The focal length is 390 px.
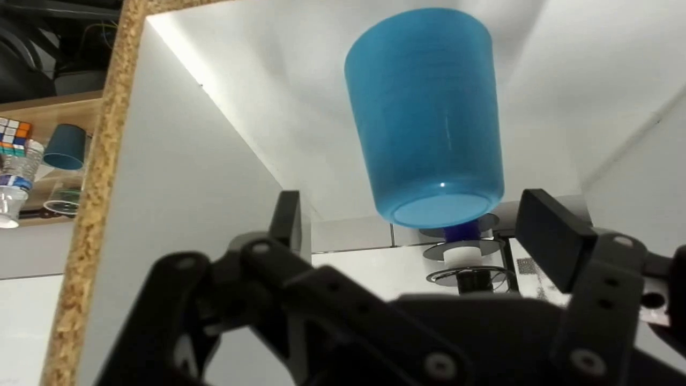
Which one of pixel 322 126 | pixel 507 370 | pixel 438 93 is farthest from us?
pixel 322 126

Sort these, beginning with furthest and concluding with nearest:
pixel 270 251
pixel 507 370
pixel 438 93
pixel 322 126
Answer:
1. pixel 322 126
2. pixel 438 93
3. pixel 270 251
4. pixel 507 370

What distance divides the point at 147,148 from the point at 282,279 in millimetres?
112

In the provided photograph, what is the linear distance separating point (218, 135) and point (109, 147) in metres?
0.085

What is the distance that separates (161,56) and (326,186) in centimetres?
18.2

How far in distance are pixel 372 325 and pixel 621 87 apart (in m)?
0.239

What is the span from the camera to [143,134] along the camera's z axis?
0.563ft

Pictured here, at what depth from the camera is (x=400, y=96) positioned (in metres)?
0.175

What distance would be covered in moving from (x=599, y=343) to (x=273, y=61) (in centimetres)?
18.3

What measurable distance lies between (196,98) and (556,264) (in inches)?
7.44

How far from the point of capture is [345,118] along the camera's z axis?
251mm

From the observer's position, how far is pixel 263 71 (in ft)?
0.691

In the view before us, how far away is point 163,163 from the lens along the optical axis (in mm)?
184

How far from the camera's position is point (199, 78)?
21.4 centimetres

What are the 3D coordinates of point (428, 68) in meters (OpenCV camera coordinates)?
(0.037, -0.055, 0.173)

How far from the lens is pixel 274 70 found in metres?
0.210

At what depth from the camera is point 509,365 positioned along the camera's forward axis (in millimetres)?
77

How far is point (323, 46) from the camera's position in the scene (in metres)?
0.196

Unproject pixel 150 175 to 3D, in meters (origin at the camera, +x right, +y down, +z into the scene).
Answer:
(-0.086, -0.008, 0.175)

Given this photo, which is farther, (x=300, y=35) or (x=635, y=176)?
(x=635, y=176)

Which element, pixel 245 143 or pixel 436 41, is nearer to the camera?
pixel 436 41

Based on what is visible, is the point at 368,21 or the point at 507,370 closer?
the point at 507,370

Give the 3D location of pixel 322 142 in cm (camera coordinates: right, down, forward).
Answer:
(-1.5, -3.6, 27.7)
